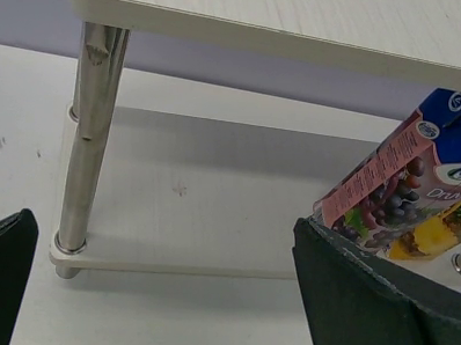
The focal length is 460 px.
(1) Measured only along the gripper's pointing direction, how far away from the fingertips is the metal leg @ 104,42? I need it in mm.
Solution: About 116mm along the axis.
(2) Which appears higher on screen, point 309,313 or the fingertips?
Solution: In the picture, the fingertips appear higher than point 309,313.
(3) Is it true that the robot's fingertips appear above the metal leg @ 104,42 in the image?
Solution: No.
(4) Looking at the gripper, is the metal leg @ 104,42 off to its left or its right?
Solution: Left for the metal leg @ 104,42.
